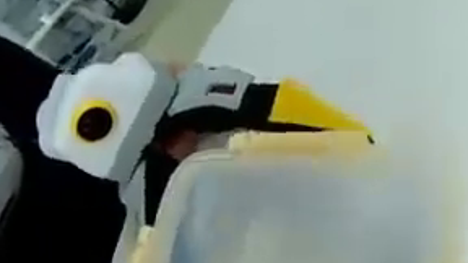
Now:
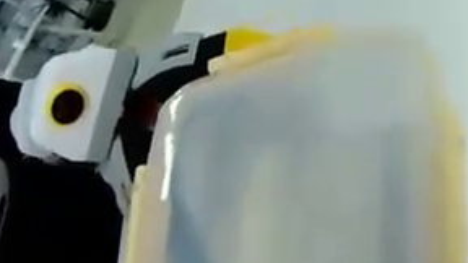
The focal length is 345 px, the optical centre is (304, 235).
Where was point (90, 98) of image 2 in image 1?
[119, 120]
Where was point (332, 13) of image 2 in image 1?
[375, 48]
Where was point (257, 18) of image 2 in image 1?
[293, 45]
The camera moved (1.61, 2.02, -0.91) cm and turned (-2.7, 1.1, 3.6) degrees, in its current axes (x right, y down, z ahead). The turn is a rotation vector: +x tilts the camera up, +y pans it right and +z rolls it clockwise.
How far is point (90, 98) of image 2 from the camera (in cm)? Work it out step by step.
Same point in image 1: (119, 120)
Lens distortion: too large to triangulate
Depth by eye ≈ 17.4 cm
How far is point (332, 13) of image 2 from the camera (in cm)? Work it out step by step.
Same point in image 1: (375, 48)
Lens distortion: too large to triangulate
Depth by eye ≈ 21.0 cm
